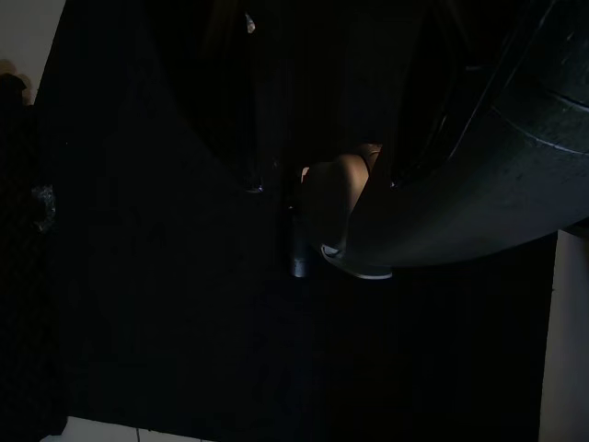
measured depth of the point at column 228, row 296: 58.9 cm
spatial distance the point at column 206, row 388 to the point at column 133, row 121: 44.9 cm
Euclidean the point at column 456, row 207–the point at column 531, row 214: 2.7 cm
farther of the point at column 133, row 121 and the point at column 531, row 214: the point at column 133, row 121
